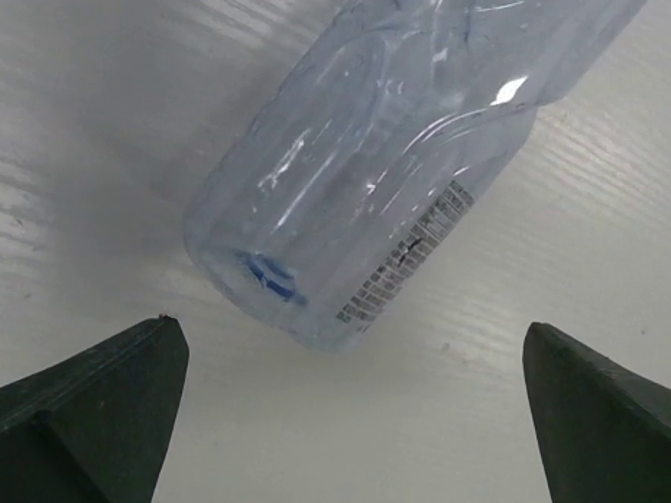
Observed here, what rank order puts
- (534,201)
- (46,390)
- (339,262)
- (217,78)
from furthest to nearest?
(534,201) > (217,78) > (339,262) > (46,390)

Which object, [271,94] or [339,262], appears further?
[271,94]

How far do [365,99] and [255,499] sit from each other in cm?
14.7

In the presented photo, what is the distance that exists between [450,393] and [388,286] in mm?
100

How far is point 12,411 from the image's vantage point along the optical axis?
9.1cm

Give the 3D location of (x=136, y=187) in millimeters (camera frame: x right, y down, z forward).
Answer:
(-54, -18, 176)

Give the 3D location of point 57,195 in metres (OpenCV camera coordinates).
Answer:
(-0.074, -0.015, 0.171)

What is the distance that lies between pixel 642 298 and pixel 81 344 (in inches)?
8.13

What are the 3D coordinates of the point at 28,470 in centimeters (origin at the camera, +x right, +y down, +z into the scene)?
(-4.1, 3.0, 8.6)

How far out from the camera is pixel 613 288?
0.783 ft

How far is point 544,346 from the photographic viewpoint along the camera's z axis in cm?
12.6

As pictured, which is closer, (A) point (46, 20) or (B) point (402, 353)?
(A) point (46, 20)

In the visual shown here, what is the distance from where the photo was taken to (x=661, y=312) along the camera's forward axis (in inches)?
9.90

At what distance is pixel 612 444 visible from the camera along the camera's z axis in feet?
0.29

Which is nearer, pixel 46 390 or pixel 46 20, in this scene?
pixel 46 390

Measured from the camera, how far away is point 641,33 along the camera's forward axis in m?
0.20

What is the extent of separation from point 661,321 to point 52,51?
24.0 cm

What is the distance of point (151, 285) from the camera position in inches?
7.38

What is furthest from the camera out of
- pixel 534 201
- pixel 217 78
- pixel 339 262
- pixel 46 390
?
pixel 534 201

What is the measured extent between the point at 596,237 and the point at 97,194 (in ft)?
0.56

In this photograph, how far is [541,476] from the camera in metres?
0.27

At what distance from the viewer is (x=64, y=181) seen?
17.0 centimetres

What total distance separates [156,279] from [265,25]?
7.9 centimetres
